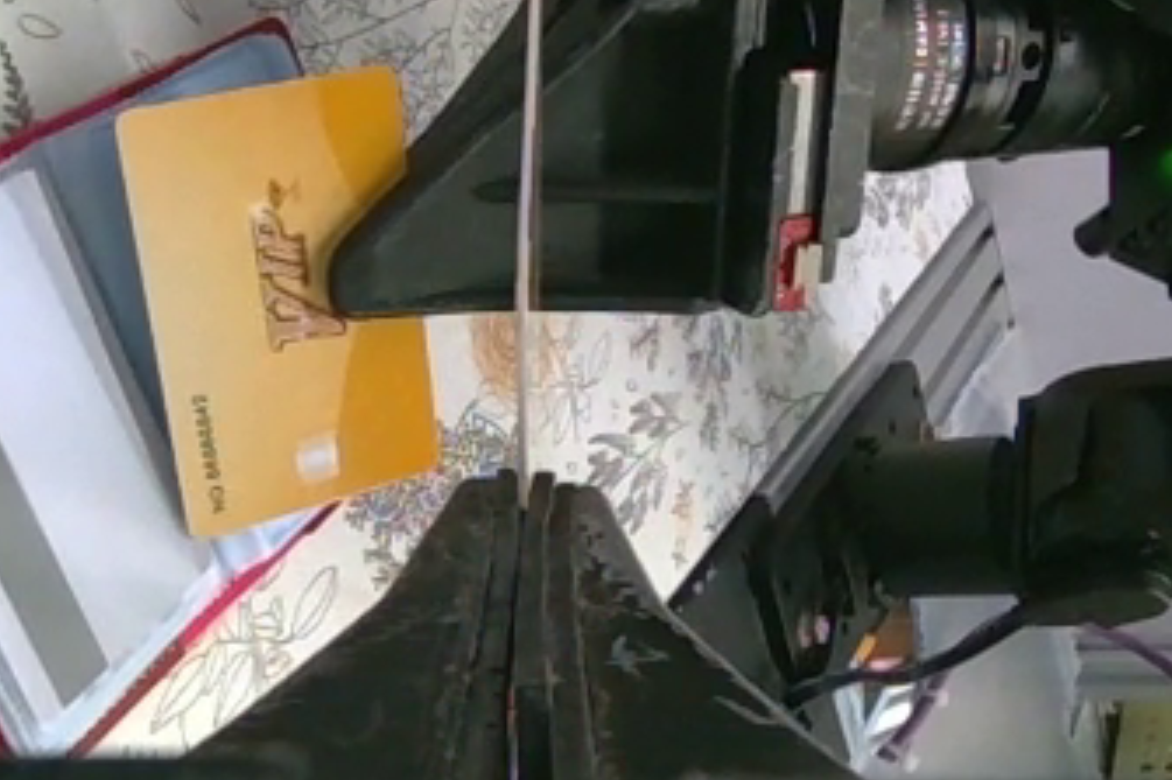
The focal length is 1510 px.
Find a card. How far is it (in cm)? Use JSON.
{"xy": [299, 407], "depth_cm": 29.4}
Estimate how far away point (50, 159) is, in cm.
28.1
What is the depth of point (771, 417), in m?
0.571
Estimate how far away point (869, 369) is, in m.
0.668
